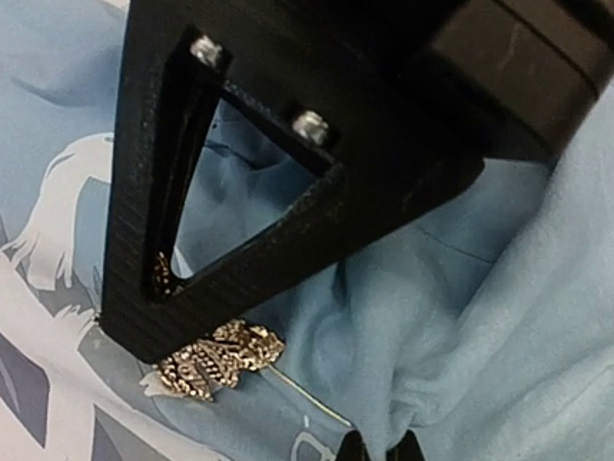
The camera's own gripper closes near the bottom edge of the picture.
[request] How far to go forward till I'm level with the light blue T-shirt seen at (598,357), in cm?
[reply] Something like 2.2 cm.
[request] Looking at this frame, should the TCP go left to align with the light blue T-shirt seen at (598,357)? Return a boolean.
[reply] false
